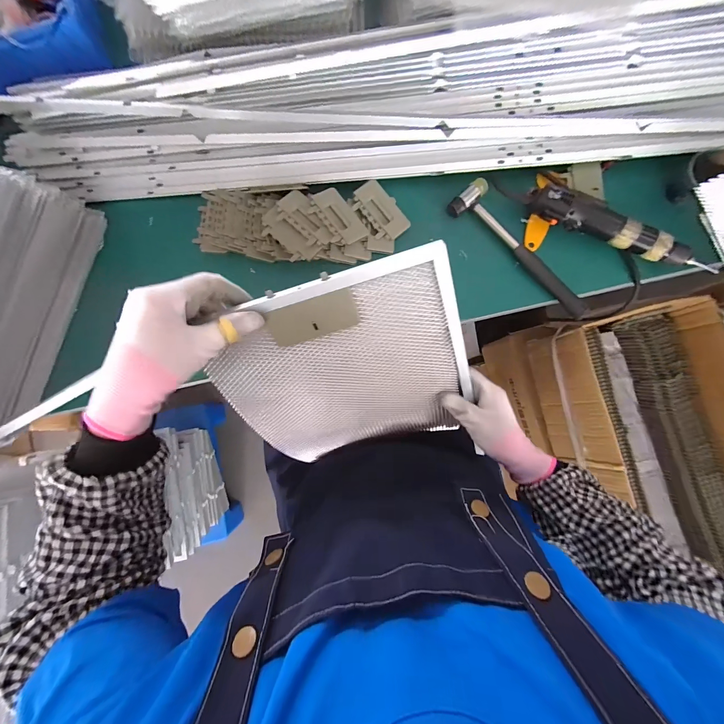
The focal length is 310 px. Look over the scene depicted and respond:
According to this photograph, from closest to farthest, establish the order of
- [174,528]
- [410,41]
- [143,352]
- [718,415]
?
[143,352]
[410,41]
[718,415]
[174,528]

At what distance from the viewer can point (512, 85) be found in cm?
42.7

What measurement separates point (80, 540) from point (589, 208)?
684mm

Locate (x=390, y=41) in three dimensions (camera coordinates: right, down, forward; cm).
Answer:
(3.7, -41.4, 40.3)

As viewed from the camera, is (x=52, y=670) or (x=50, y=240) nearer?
(x=52, y=670)

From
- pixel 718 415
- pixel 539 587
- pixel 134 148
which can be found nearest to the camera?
pixel 539 587

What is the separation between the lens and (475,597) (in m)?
0.20

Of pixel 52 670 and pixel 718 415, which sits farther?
pixel 718 415

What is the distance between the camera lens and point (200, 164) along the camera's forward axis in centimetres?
45.4

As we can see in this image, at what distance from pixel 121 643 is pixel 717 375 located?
2.959 feet

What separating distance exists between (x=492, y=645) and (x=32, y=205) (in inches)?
25.45

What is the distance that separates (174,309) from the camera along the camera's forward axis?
9.89 inches

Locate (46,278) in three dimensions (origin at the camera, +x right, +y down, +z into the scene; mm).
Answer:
(-435, -116, 431)

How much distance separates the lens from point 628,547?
0.33 metres

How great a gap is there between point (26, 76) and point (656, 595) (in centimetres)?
102.8

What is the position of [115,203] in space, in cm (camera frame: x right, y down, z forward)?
(-37.8, -24.2, 47.8)

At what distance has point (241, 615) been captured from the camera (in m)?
0.21

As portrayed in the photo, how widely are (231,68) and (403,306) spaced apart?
0.40 meters

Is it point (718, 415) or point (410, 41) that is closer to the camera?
point (410, 41)

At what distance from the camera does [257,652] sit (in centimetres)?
19.6

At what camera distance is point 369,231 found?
1.477ft

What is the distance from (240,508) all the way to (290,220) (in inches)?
46.18

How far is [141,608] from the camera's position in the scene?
0.25 meters
